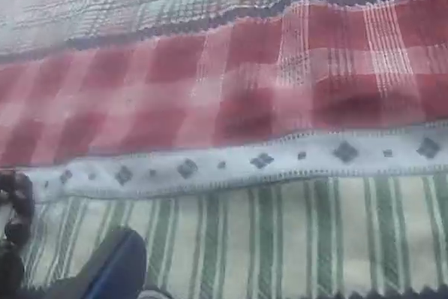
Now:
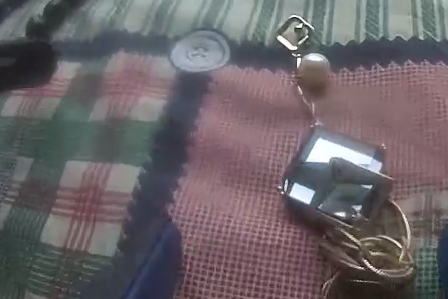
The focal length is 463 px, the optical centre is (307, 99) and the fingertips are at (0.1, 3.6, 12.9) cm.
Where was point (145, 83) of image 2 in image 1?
out of view
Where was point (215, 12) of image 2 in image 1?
[157, 262]
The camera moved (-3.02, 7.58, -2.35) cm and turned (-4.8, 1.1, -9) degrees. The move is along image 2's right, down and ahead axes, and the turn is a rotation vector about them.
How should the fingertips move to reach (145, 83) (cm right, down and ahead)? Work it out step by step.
Same point in image 1: out of view, so can't triangulate
Depth by eye ≈ 16.5 cm
Right of the camera ≈ -6.0 cm
Down from the camera ≈ -0.6 cm
Offset = (right, down, depth) - fingertips = (-6.0, -0.6, 16.5) - (0.1, 3.6, 12.9) = (-6.1, -4.2, 3.6) cm
Between the fingers? no
